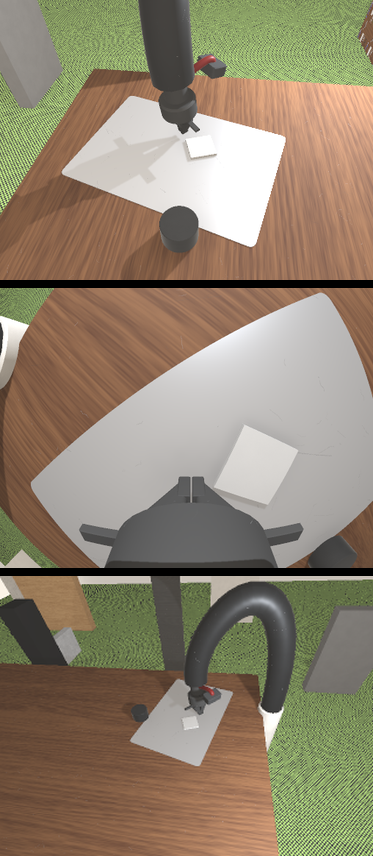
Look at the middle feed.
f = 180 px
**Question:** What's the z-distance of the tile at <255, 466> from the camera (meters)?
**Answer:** Relative to the camera, the tile at <255, 466> sits at a depth of 0.13 meters.

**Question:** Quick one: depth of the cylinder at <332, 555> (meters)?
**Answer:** The distance between the lens and the cylinder at <332, 555> is 0.13 meters.

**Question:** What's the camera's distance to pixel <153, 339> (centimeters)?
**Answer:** The distance from the camera to pixel <153, 339> is 13 centimeters.

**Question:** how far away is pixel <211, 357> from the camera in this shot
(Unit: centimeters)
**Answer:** Measured from the camera, pixel <211, 357> is 13 centimeters away.

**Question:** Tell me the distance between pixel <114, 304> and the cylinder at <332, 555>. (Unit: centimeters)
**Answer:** The straight-line distance between pixel <114, 304> and the cylinder at <332, 555> is 34 centimeters.

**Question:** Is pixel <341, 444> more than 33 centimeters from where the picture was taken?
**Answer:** No.

